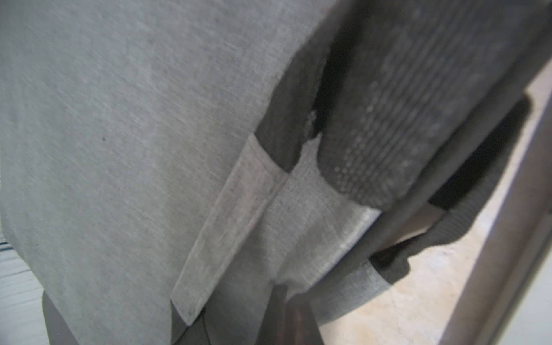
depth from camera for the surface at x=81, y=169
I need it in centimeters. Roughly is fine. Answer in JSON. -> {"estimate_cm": 12}
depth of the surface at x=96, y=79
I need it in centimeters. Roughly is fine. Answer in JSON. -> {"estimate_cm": 10}
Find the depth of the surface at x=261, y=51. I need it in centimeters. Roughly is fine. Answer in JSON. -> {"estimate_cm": 7}
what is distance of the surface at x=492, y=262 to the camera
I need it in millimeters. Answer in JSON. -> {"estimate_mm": 72}
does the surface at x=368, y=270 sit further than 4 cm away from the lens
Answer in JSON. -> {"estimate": true}
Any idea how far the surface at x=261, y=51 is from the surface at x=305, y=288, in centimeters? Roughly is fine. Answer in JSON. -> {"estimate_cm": 9}
